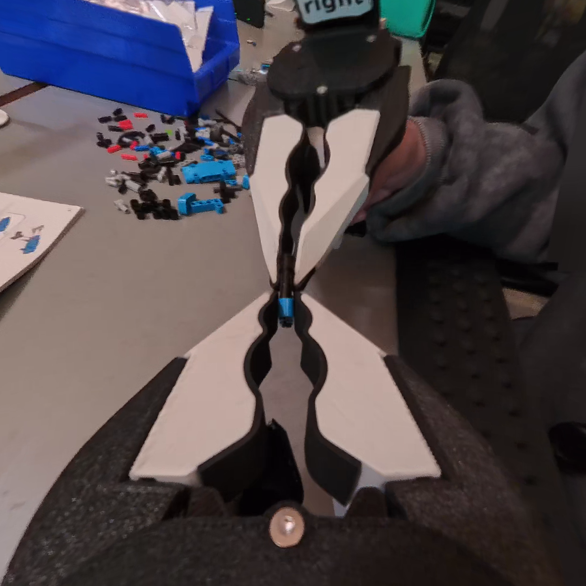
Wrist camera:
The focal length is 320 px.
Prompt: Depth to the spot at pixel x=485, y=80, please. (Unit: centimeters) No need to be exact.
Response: The distance from the camera to the spot at pixel x=485, y=80 is 115cm.

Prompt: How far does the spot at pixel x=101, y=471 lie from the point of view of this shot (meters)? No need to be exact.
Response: The spot at pixel x=101, y=471 has a depth from the camera of 0.06m.

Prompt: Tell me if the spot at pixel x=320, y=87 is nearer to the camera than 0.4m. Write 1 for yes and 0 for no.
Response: 1

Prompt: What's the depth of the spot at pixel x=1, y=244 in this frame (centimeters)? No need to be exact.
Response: The distance from the camera to the spot at pixel x=1, y=244 is 26cm.

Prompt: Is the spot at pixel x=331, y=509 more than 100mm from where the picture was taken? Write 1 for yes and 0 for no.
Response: 1

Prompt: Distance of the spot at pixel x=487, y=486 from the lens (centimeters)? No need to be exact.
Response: From the viewpoint of this photo, the spot at pixel x=487, y=486 is 6cm away.

